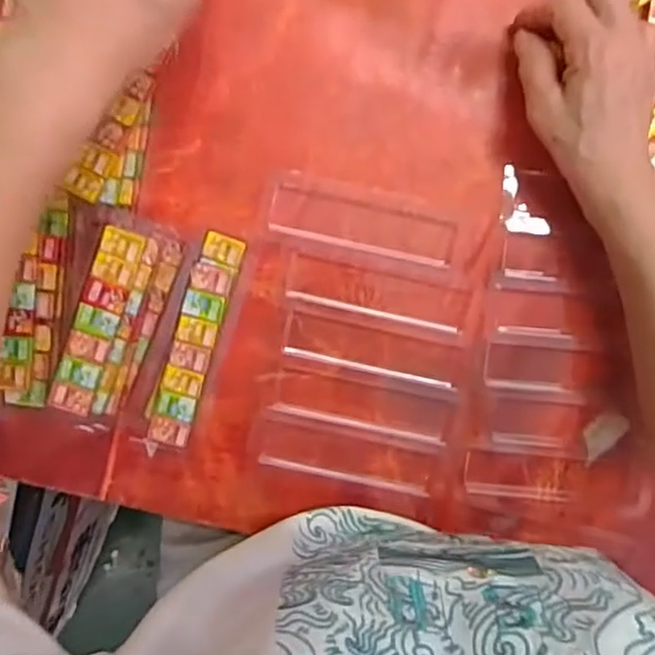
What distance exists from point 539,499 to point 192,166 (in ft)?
1.100

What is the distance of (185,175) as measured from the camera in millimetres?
430

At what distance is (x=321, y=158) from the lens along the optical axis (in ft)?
1.398

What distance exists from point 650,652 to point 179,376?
29.4 cm

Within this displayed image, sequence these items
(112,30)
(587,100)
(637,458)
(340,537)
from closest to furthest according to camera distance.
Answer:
(112,30) < (587,100) < (340,537) < (637,458)

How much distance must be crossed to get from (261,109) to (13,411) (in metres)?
0.259

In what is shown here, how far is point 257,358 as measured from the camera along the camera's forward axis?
1.438ft

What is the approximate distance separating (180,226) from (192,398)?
0.380 feet

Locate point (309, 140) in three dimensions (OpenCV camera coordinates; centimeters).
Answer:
(-1.2, -12.3, 42.4)

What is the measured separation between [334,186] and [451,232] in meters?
0.085

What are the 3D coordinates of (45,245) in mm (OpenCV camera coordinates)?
(-177, -51, 403)

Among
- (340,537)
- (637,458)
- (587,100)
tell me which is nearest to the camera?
(587,100)

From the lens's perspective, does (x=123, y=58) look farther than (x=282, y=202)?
No

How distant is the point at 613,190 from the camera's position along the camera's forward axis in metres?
0.375

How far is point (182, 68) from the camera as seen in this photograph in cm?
41.6

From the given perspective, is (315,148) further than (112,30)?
Yes

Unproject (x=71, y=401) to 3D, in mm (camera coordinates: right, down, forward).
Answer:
(-162, 47, 407)

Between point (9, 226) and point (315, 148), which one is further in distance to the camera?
point (315, 148)

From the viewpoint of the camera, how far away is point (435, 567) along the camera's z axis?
33.4 cm

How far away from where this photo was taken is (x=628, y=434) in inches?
17.88

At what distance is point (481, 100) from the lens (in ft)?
1.402

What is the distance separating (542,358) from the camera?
1.480 feet

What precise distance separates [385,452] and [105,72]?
0.960ft
